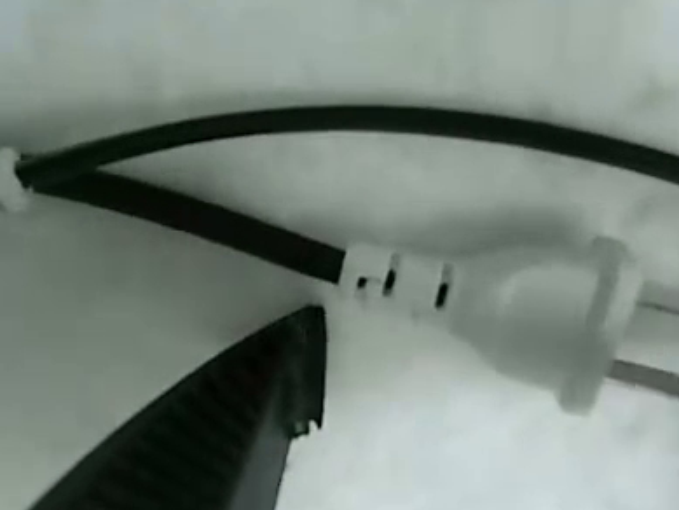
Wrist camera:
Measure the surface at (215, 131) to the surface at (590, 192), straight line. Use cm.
Somewhere around 5.4 cm.

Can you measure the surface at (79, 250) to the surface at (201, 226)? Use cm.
About 1.8 cm.

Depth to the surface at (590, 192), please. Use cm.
Roughly 11.3 cm.

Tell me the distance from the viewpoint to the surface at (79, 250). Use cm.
Estimated at 11.4 cm.

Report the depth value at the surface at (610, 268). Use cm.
Approximately 11.3 cm.

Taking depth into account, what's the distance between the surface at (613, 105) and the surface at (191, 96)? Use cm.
Roughly 5.9 cm.

